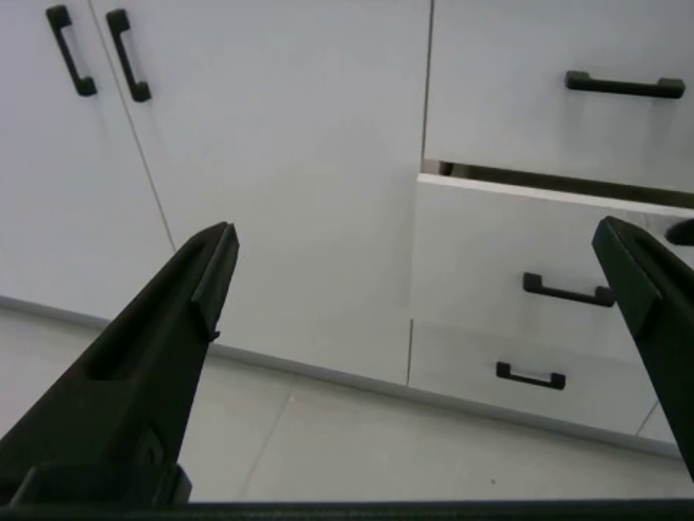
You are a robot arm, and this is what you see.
Give me the range from the camera to pixel (253,47). (Unit: cm) 52.2
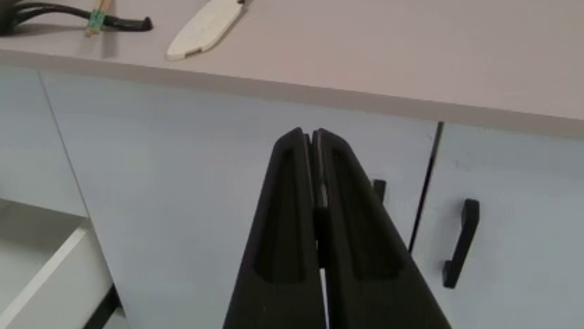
Give me the range from the camera to pixel (459,3). (Unit: cm) 53.8
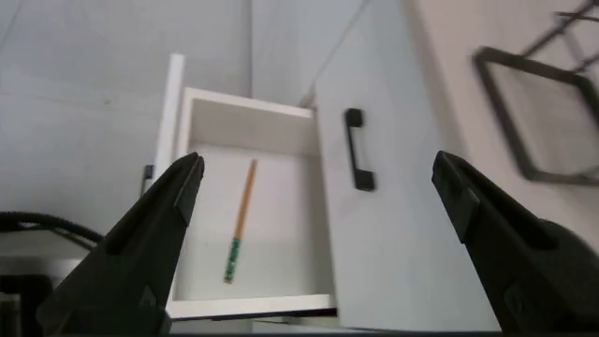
Give me the range from the camera to pixel (240,19). (Unit: cm) 117.2
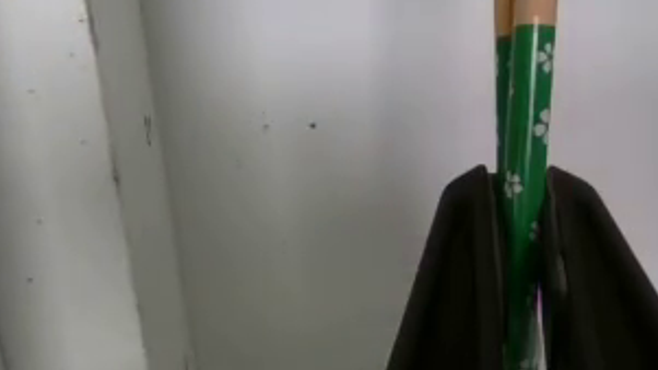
Give me the range from the camera to pixel (551,281). (Unit: cm) 9.7
